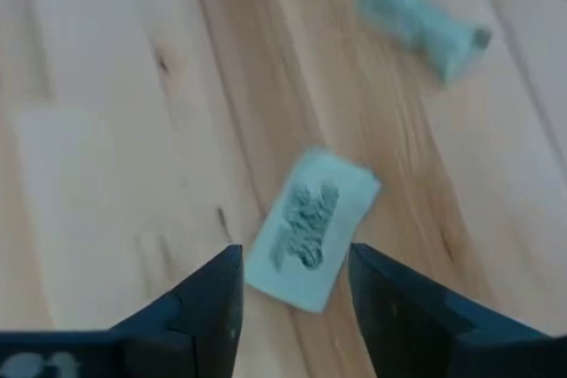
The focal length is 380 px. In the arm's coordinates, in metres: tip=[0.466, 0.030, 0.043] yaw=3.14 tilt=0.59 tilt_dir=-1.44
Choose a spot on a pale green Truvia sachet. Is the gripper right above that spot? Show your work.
Pale green Truvia sachet: pixel (295, 256)
Going straight down, the gripper lands at: (301, 268)
Offset right in the picture: about -0.003 m
Offset up in the picture: about 0.005 m
Picture right, in the arm's axes = (cos(yaw), sin(yaw)) = (cos(3.14), sin(3.14)) = (-1.000, 0.002)
Picture up, in the arm's axes = (-sin(yaw), cos(yaw)) = (-0.002, -1.000)
Move = offset right * picture right + offset up * picture up = -0.003 * (-1.000, 0.002) + 0.005 * (-0.002, -1.000) = (0.003, -0.005) m
Target = tip + move = (0.466, 0.030) + (0.003, -0.005) = (0.469, 0.025) m
Length of the move = sqrt(0.003^2 + (-0.005)^2) = 0.006 m
Lined up (within 0.02 m)? 0.006 < 0.02, so yes
